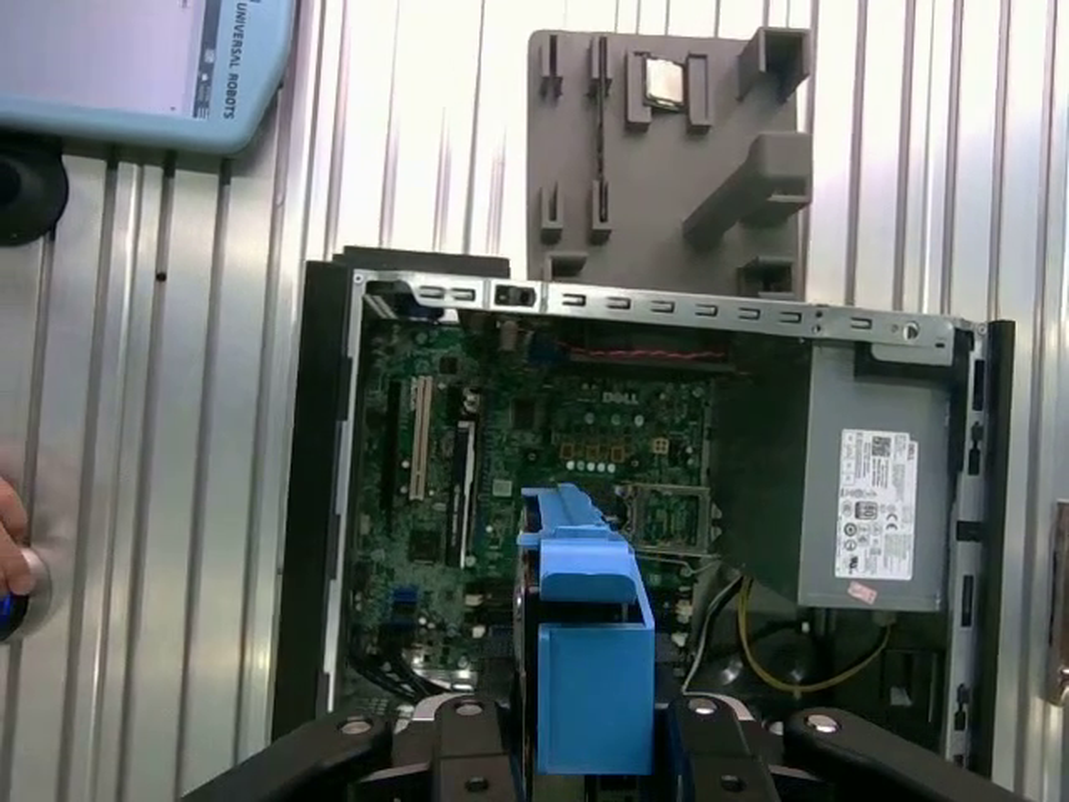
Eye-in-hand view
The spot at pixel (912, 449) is 16.1 cm above the table.
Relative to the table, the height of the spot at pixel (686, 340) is 16.4 cm.
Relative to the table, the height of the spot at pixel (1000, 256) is 0.0 cm.
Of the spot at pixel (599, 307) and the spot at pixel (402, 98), the spot at pixel (599, 307) is higher.
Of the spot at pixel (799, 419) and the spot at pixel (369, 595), the spot at pixel (799, 419) is higher.
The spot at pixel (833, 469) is 16.1 cm above the table.
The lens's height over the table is 49.5 cm.
